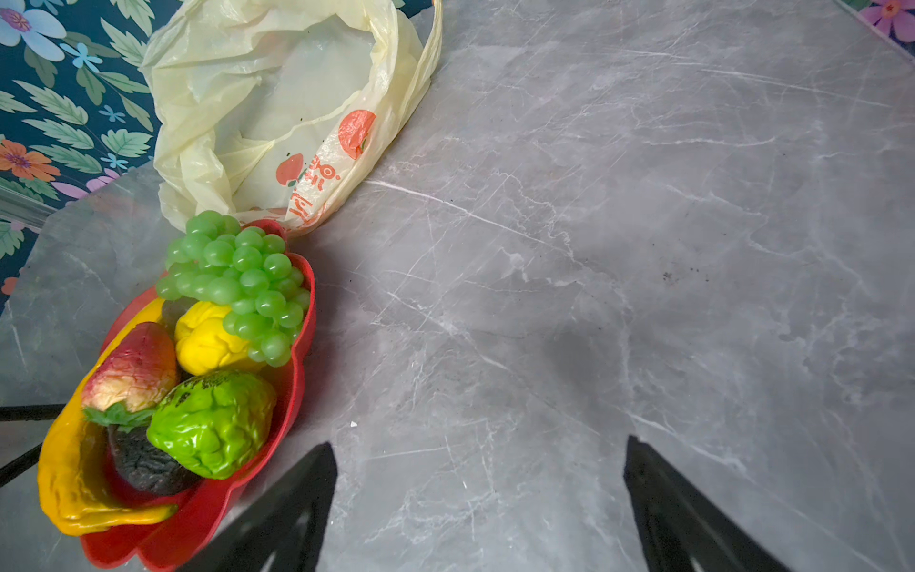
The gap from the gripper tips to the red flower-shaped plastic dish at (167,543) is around 24.5 centimetres.
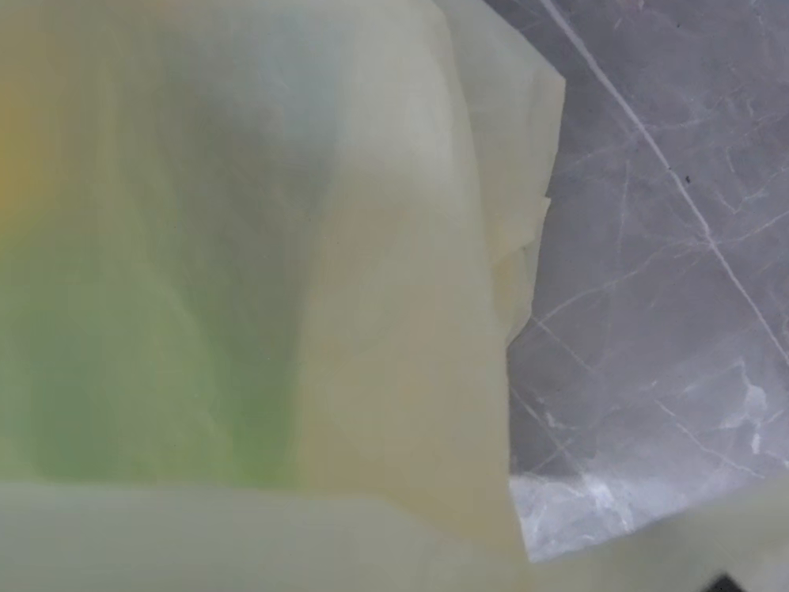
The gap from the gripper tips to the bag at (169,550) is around 11.1 centimetres.
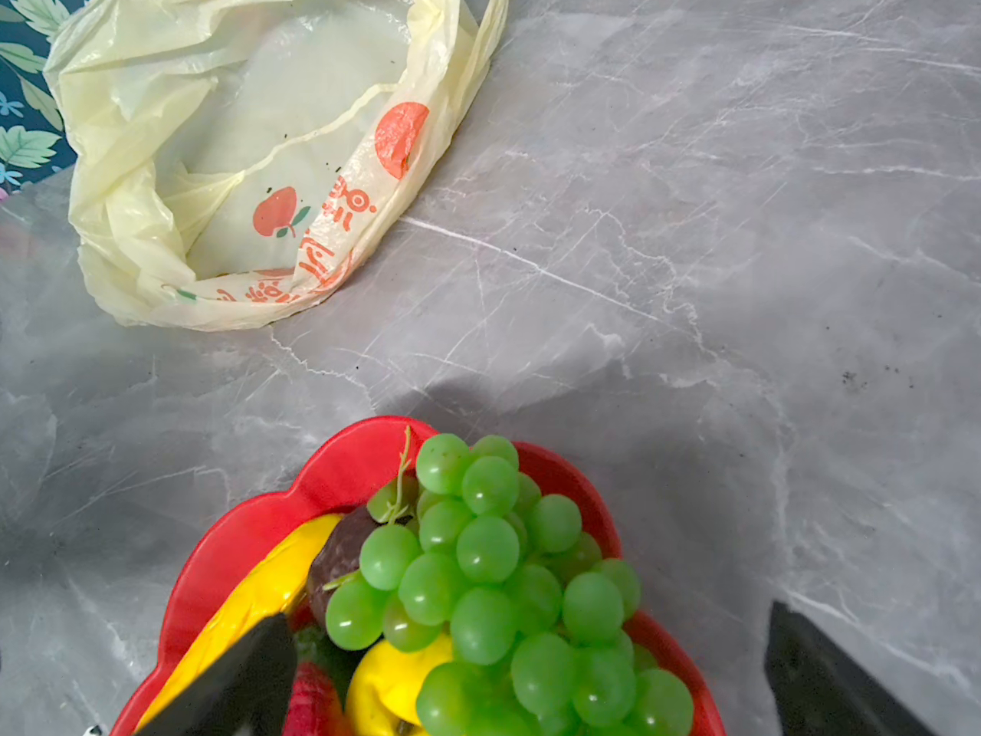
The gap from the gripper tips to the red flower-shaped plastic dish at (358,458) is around 16.6 centimetres.
